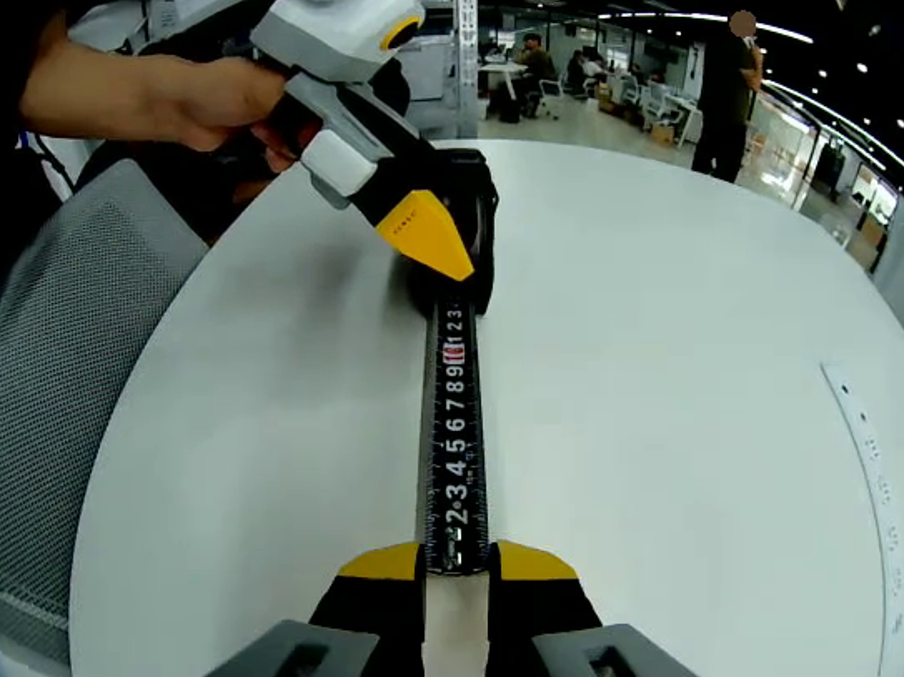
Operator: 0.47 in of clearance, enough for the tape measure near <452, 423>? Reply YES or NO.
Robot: NO
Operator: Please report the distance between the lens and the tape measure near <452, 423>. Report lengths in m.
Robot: I'd estimate 0.139 m.
